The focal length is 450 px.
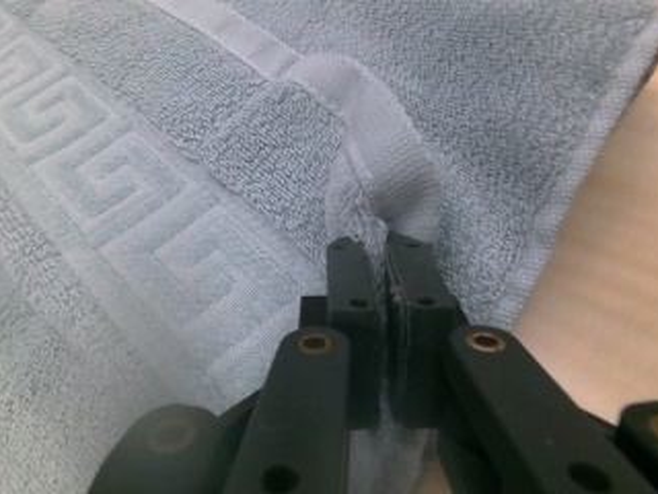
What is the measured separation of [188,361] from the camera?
106mm

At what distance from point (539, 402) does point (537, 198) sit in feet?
0.182

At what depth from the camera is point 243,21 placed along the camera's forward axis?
170 millimetres

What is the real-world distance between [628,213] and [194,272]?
0.120 m

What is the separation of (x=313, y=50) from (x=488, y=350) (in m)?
0.122

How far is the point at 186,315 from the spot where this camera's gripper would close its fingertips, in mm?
47

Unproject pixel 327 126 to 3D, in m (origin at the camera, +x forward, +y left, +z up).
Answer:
(0.127, 0.000, 0.034)

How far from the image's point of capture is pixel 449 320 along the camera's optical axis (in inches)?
2.97

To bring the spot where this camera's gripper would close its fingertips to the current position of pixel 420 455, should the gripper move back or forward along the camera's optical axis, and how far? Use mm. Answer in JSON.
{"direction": "back", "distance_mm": 27}

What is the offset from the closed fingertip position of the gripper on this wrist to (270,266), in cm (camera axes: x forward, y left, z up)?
(0.2, 2.5, 0.1)

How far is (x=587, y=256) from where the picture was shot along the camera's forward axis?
12.0cm

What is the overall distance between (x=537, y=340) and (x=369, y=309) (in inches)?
2.36

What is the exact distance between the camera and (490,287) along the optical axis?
0.094 metres

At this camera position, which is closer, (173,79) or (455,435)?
(455,435)

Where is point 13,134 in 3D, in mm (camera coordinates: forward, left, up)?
(174, 123, 44)

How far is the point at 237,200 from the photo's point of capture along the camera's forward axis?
13.1cm

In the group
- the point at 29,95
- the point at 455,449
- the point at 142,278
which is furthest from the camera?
the point at 29,95

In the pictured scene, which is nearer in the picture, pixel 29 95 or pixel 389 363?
pixel 389 363

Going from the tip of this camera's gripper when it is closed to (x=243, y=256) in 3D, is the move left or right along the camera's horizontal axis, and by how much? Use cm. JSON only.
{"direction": "left", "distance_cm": 3.2}

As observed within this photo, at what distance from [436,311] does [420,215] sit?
0.111 feet

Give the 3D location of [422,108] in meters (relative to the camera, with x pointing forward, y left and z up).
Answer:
(0.128, -0.027, 0.040)

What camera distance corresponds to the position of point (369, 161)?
10.7 centimetres

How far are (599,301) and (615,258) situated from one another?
1.3 cm

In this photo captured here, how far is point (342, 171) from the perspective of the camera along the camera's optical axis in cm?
11.2

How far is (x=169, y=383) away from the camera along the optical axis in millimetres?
105

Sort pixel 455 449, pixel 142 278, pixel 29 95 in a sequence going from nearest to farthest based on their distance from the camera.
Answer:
pixel 455 449 → pixel 142 278 → pixel 29 95

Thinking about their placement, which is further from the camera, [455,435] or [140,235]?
[140,235]
